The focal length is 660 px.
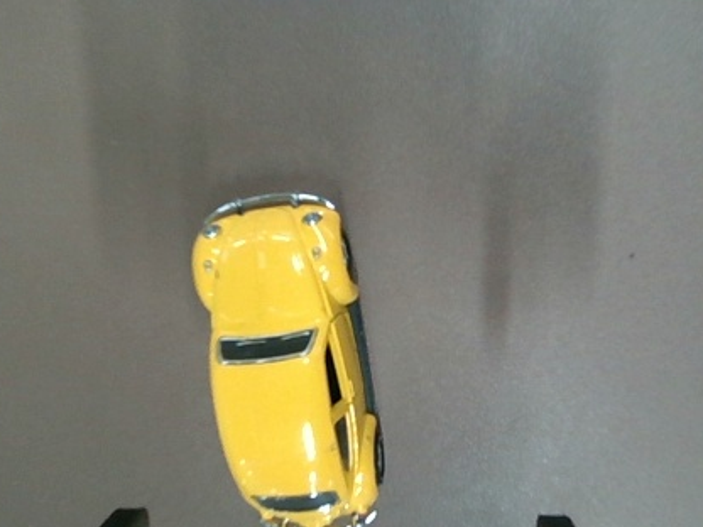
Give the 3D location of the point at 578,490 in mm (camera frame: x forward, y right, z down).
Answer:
(215, 77, 77)

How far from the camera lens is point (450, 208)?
206mm

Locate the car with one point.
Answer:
(288,372)

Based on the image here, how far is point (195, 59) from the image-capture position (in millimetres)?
211

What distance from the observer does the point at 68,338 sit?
235 mm

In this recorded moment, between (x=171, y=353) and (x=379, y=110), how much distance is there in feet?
0.36

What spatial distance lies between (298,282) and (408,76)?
0.07m

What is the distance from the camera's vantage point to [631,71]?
19.1 cm

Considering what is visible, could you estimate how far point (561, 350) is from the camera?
0.21 m

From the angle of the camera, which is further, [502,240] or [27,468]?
[27,468]

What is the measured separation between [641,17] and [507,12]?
0.04 metres

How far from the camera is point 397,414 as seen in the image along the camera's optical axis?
22.1 cm

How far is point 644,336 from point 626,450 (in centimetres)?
3.9

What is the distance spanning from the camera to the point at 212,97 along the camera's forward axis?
212 millimetres

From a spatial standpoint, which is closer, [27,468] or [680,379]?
[680,379]

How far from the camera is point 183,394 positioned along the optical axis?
0.762 ft

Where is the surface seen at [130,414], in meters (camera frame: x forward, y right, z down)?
(0.237, -0.079, 0.055)
